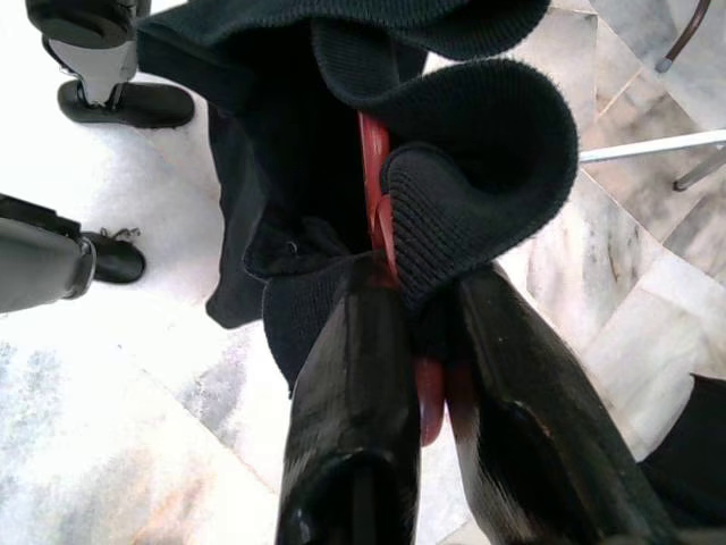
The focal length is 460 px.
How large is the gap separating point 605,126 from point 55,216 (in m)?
1.00

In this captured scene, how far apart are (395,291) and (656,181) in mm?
1164

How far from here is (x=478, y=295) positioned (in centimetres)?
6.5

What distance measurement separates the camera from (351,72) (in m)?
0.09

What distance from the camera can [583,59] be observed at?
942 millimetres

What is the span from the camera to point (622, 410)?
0.98m

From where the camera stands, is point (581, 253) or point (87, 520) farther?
point (581, 253)

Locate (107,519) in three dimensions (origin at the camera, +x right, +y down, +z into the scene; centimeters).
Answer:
(-38.8, 38.3, 69.3)

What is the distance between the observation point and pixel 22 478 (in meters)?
0.66

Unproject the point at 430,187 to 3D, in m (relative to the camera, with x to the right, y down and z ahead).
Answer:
(0.011, -0.013, 0.076)

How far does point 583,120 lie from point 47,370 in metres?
1.06

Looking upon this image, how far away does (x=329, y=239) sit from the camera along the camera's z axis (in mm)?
142

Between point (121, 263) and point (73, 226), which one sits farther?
point (121, 263)

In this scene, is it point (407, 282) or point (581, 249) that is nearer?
point (407, 282)

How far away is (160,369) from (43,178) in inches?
12.82

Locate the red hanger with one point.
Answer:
[374,193]

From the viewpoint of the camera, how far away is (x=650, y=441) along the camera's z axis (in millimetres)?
1002

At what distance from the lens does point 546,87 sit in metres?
0.06
